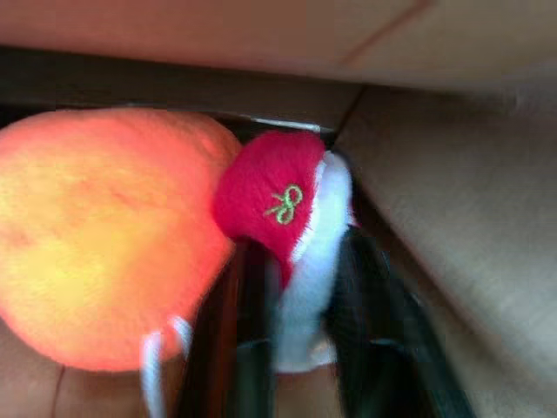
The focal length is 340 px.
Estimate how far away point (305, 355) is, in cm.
8.3
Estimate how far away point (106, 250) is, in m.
0.092
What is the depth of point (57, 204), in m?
0.094
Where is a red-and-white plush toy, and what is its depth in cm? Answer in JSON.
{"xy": [283, 196], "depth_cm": 8.3}
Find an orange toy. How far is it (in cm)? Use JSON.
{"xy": [115, 250], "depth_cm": 9.1}
